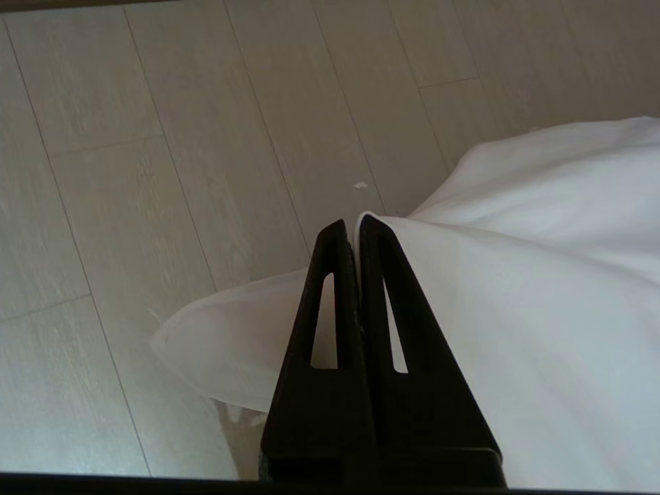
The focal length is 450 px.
(1) How far is the spot at x=41, y=81 to the spot at x=383, y=46 (m)?
Solution: 0.704
(2) How far back from the lens is the spot at x=640, y=84 (m)?
Solution: 1.370
(3) Check whether the distance from the camera to the spot at x=383, y=46 is below 1.6 m.
Solution: Yes.
(4) What is the direct line distance between the spot at x=263, y=78 and the spot at x=301, y=60 (m)?
Solution: 0.098
(5) distance camera the spot at x=2, y=102
Report lengths in m.
Solution: 0.734
(6) distance from camera to the spot at x=301, y=60 (m)?
Solution: 0.951
